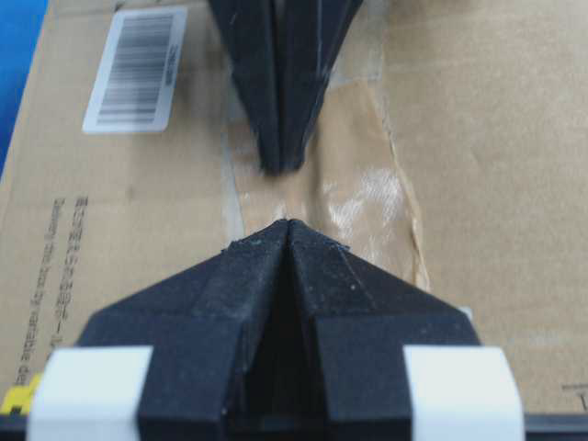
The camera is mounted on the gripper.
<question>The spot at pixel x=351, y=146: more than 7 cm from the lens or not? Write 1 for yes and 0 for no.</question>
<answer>1</answer>
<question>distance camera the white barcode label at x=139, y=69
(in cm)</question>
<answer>roughly 16.0 cm</answer>
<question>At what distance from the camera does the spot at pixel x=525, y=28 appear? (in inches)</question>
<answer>roughly 5.9 in</answer>
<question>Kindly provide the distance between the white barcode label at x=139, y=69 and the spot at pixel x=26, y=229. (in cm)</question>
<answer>roughly 5.3 cm</answer>
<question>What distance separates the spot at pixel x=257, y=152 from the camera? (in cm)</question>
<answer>roughly 14.2 cm</answer>
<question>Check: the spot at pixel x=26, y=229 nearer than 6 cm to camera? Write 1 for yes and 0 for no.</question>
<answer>0</answer>
